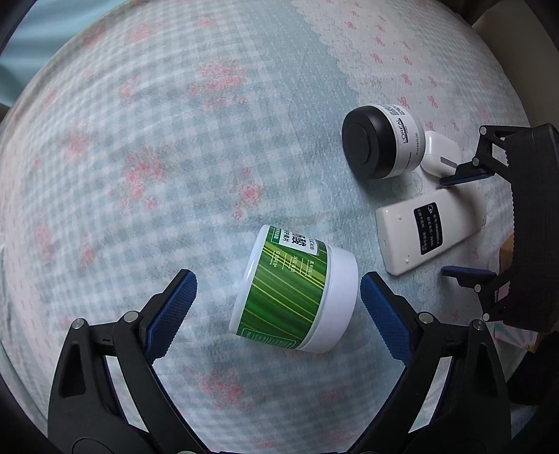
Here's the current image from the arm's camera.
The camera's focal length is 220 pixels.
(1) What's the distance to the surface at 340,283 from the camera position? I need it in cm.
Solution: 9.7 cm
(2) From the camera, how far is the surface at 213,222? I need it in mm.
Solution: 150 mm
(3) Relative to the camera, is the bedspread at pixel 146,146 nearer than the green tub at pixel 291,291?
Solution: No
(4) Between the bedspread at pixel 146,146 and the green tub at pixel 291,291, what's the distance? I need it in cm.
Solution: 15.6 cm
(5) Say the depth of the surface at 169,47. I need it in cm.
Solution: 15.3 cm
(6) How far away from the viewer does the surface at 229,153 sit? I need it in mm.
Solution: 153 mm
